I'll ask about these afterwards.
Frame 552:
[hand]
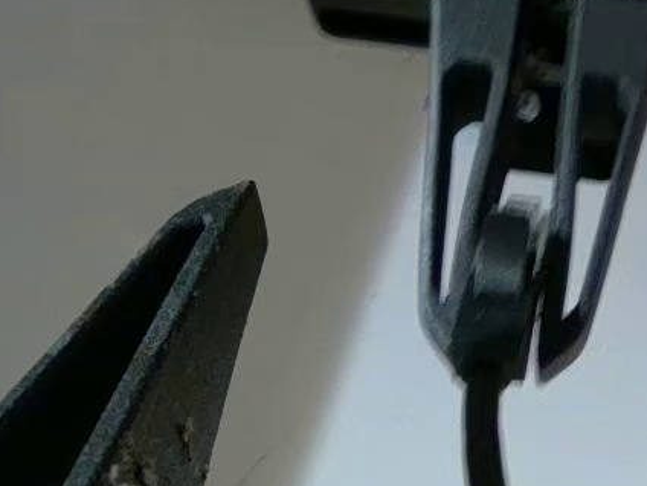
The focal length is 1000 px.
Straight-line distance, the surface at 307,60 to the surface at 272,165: three inches.
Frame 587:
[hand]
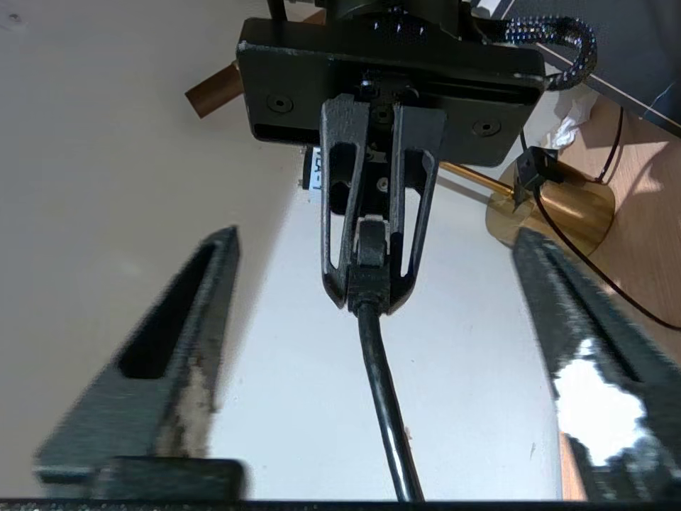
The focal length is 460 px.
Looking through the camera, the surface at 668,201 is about eighteen inches away.
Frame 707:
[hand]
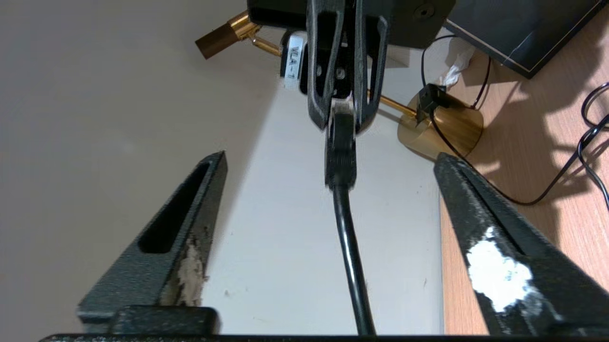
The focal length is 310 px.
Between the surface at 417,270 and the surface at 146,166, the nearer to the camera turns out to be the surface at 146,166.
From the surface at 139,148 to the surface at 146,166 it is one inch.
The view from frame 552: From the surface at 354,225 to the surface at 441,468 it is five inches.
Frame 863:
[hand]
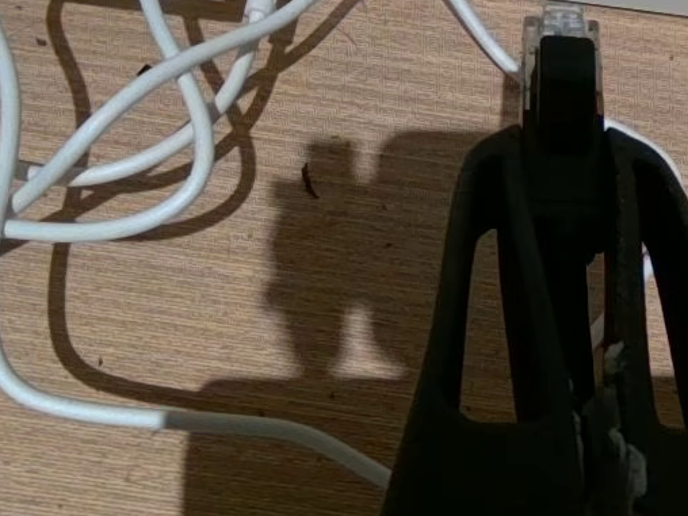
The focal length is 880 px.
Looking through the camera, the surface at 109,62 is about eight inches away.
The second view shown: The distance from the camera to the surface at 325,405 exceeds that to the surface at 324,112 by ten inches.
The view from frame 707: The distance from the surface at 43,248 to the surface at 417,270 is nineteen inches.
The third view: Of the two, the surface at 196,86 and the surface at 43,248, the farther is the surface at 196,86.
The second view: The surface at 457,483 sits seventeen inches from the camera.
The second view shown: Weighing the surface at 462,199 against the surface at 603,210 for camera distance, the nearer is the surface at 603,210.
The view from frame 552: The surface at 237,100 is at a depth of twenty inches.
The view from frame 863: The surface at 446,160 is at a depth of seven inches.
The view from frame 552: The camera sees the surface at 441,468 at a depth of seventeen inches.
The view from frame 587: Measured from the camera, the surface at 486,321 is twenty-one inches away.
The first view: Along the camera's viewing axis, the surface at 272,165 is nineteen inches out.
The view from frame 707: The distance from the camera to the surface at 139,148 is sixteen inches.
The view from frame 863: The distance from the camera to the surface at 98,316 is seven inches.
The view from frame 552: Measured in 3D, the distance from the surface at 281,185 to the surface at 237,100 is two inches.
